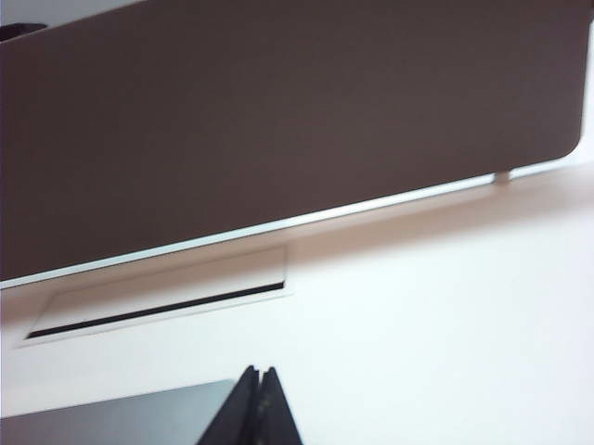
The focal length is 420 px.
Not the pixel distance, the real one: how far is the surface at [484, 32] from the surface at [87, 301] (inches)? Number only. 24.8
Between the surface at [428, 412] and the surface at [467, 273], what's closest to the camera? surface at [428, 412]
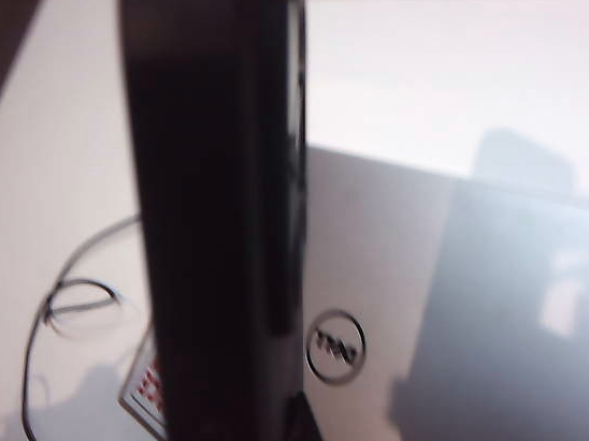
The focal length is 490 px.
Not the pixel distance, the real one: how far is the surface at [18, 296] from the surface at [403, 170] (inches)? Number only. 18.3
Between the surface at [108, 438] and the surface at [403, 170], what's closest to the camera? surface at [403, 170]
